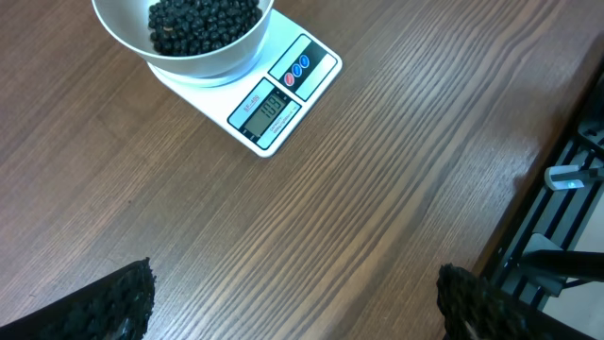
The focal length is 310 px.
### Report the horizontal and vertical correction that brings the gripper in line with the bowl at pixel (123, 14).
a. 7.0 in to the right, 3.1 in down
b. 7.0 in to the right, 3.1 in up
c. 7.0 in to the left, 3.1 in up
d. 7.0 in to the left, 3.1 in down
c

### how far in front of the tool tip is the bowl, along the approach
a. 10.4 in
b. 14.8 in
a

